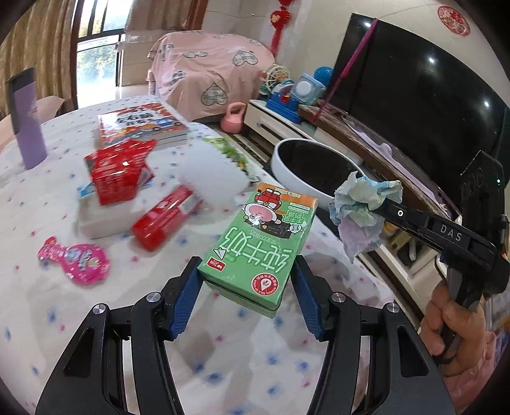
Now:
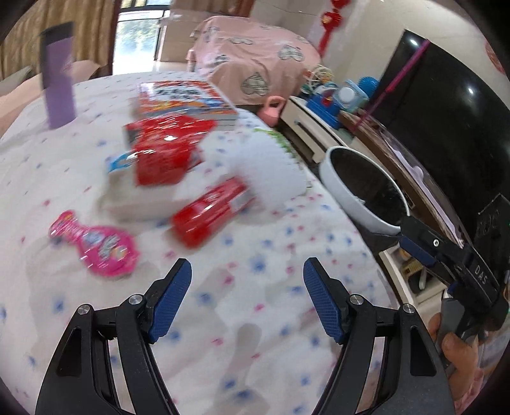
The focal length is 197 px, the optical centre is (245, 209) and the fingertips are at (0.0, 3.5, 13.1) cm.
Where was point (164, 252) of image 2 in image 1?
[130, 258]
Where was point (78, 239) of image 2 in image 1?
[61, 258]
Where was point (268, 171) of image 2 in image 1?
[208, 174]
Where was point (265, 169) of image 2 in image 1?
[205, 172]
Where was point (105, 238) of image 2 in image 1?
[81, 254]
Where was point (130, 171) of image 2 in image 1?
[94, 195]
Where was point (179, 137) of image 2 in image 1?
[126, 159]
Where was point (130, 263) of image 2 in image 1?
[103, 271]
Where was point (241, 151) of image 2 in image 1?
[185, 161]
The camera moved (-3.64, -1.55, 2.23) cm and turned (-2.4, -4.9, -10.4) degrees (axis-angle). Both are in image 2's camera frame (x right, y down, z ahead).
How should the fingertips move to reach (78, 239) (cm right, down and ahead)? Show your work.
In image 1: (61, 258)
Lens distortion: too large to triangulate
Depth by eye ≈ 12.3 cm
Right of the camera ≈ -14.5 cm
Down from the camera ≈ 2.6 cm
Offset = (right, down, depth) - fingertips = (-14.5, 2.6, 12.3) - (0.0, 3.5, 13.1) = (-14.5, -0.9, -0.8) cm
Is that point where the fingertips would close? no
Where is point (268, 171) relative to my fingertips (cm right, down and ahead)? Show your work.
In image 1: (208, 174)
Lens distortion: small
Without the rotation = (208, 174) rotated by (2.4, 4.9, 10.4) degrees = (232, 161)
Shift in x = 232 - 268 = -36 px
Pixels from centre = 232 - 245 = -13 px
Depth = (focal length × move right - pixels from centre × move ahead) / shift = (197 × (-3.64) - (-13) × 2.23) / (-36) = (-717.08 - (-28.99)) / (-36) = -688.09 / (-36) = 19.1 cm
Right of the camera = (x - centre x) × depth / focal length = (268 - 245) × 19.1 / 197 = 2.2 cm
Down from the camera = (y - centre y) × depth / focal length = (171 - 209) × 19.1 / 197 = -3.7 cm
Offset = (right, down, depth) - fingertips = (2.2, -3.7, 19.1) - (0.0, 3.5, 13.1) = (2.2, -7.2, 6.0) cm
Is that point where the fingertips would close? no
